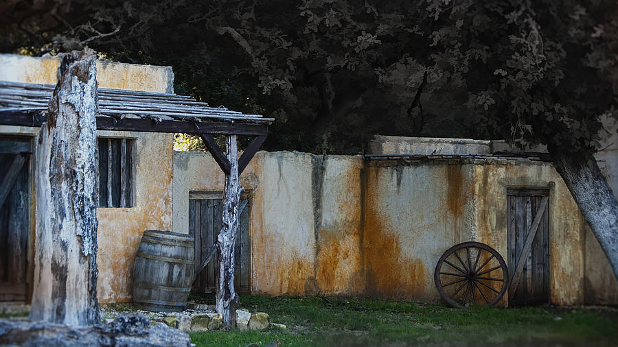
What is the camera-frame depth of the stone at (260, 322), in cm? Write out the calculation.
Opposite edges: (248, 323), (269, 323)
Physical size parallel to the image plane ≈ 27.3 cm
Size in the image = 269 − 248 = 21 px
Focal length ≈ 1460 px
Depth = focal length × physical size / size in the image = 1460 × 27.3 / 21 = 1898.0 cm
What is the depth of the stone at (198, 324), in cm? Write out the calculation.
Opposite edges: (191, 322), (209, 322)
Physical size parallel to the image plane ≈ 22.2 cm
Size in the image = 209 − 191 = 18 px
Depth = focal length × physical size / size in the image = 1460 × 22.2 / 18 = 1800.7 cm
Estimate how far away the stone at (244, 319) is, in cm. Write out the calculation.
Opposite edges: (243, 309), (243, 330)
Physical size parallel to the image plane ≈ 26.5 cm
Size in the image = 330 − 309 = 21 px
Depth = focal length × physical size / size in the image = 1460 × 26.5 / 21 = 1842.4 cm
